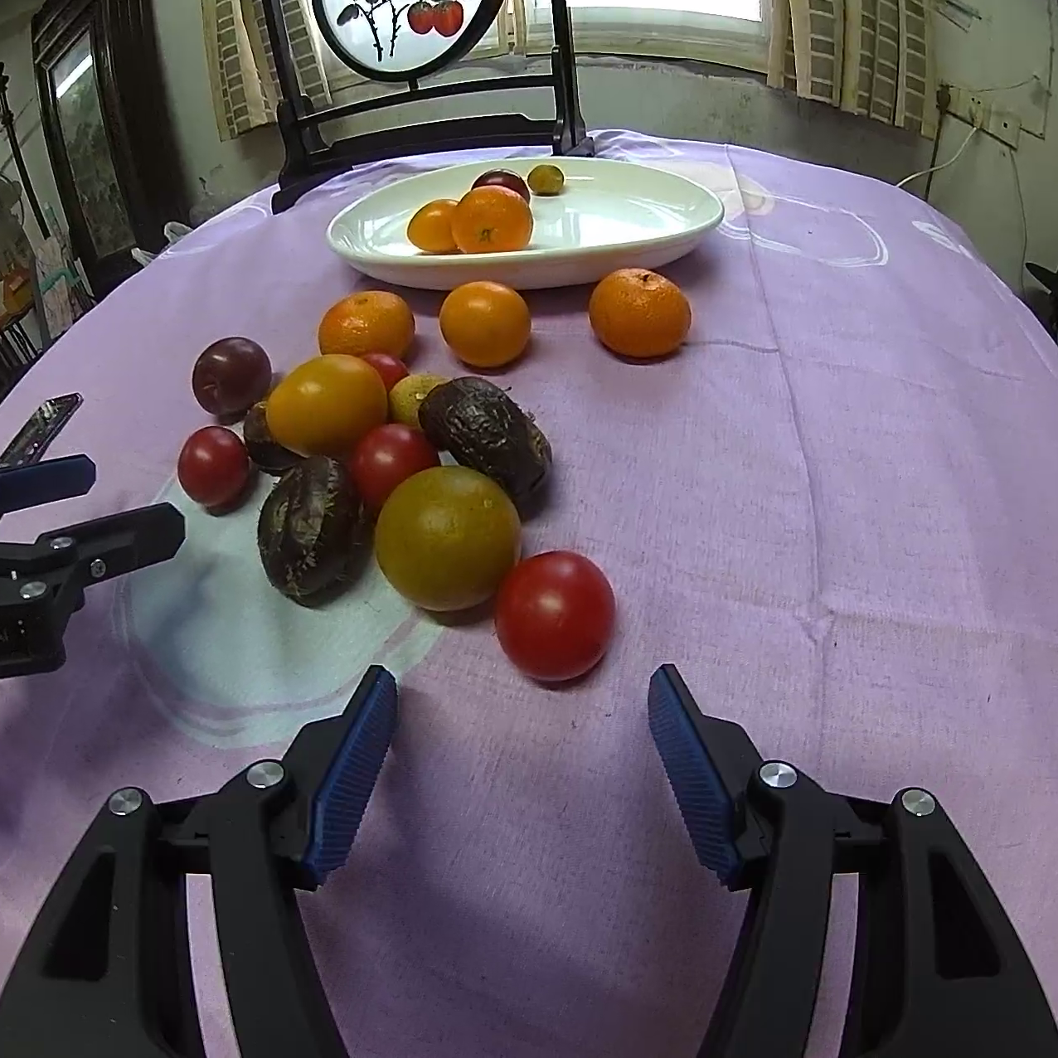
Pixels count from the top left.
- Which horizontal direction in the frame leads the white plate seen at (620, 214) to the yellow fruit seen at (449, 531)?
- Left.
- From what you can see, is the red tomato seen at (555, 603) too wide to fit between fingers opened to 1.7cm? (Y/N)
- Y.
- Camera-relative depth: does the yellow fruit seen at (449, 531) move closer or farther to get to the white plate seen at (620, 214)?
- Farther.
- Is the red tomato seen at (555, 603) supposed to come closer to the camera or go farther from the camera to get to the white plate seen at (620, 214)?
- Farther.
- To get to the white plate seen at (620, 214), what vertical direction in the photo does the red tomato seen at (555, 603) need to move in?
- Up.
- In the image, is the white plate seen at (620, 214) down or up with respect to the yellow fruit seen at (449, 531)?
- Up.
